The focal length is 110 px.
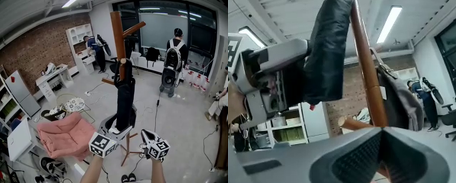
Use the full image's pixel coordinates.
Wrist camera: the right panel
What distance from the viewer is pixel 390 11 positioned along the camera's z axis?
135.7 cm

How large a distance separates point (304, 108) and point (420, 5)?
3.318 m

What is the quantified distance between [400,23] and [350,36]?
3.973 ft

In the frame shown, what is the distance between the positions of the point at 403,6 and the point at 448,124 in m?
2.272

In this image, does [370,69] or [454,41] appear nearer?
[370,69]

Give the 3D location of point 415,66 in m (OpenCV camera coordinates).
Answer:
(2.218, -0.727, 2.976)

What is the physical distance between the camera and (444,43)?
1979mm

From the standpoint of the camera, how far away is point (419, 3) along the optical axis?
4.661 feet

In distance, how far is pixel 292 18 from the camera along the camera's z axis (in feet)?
5.894

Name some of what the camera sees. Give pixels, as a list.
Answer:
- umbrella (330, 46)

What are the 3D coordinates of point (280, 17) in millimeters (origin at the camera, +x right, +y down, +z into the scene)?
(-1112, -1160, 1723)

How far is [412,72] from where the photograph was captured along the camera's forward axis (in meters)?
2.859

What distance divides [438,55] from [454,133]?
1932mm

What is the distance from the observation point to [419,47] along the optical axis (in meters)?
2.599

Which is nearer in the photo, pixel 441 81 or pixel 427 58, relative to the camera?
pixel 441 81

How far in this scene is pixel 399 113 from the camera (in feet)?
0.693

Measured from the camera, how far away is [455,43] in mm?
1627

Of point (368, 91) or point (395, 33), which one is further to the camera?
point (395, 33)
